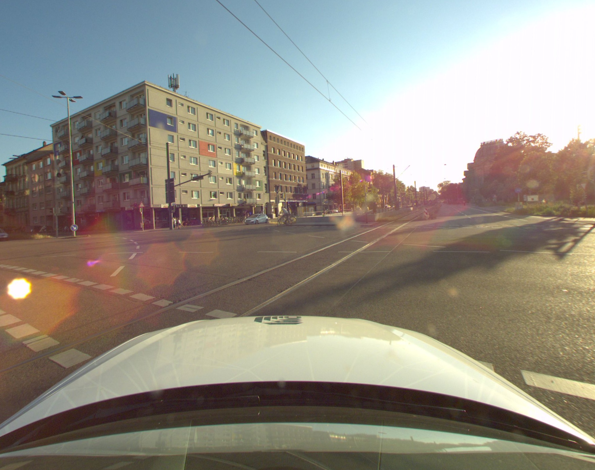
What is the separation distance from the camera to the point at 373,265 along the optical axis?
7.46 meters

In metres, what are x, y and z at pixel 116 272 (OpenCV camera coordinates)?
(-4.87, 1.00, 7.44)

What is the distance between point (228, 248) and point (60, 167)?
57.1 meters

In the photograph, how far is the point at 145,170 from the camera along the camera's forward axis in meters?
39.6

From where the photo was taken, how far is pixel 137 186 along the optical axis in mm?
38895

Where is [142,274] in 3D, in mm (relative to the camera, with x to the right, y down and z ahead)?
(-3932, 991, 7083)

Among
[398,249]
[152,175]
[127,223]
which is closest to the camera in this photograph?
[398,249]

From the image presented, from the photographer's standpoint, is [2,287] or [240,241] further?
[240,241]

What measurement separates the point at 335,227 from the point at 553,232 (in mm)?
11857

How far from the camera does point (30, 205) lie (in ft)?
191

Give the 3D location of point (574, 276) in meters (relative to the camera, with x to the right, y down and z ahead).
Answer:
(5.18, 0.73, 5.97)

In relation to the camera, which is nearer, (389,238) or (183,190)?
(389,238)

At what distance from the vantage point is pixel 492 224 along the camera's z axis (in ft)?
62.2

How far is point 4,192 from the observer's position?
201ft

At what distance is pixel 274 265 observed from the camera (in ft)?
26.2

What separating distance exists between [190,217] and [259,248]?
44631mm

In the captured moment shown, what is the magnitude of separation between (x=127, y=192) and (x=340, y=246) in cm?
4126

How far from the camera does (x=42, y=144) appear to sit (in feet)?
210

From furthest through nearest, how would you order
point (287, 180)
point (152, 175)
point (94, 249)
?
point (287, 180) → point (152, 175) → point (94, 249)

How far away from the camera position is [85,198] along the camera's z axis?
156ft

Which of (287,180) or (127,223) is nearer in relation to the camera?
(127,223)

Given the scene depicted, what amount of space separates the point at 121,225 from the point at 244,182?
2409 cm

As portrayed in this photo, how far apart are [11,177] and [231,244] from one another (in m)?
78.8
